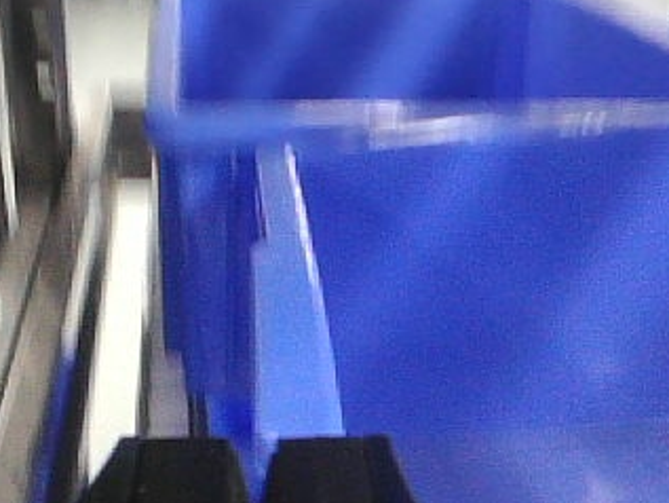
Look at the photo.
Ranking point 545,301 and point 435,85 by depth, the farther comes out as point 435,85.
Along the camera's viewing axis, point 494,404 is 0.52 metres out.
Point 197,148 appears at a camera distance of 0.45 metres.
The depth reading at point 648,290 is 0.50 metres.
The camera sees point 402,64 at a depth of 0.91 metres.
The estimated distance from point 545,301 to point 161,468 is 0.41 metres.
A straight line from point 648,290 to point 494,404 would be 0.09 metres long.
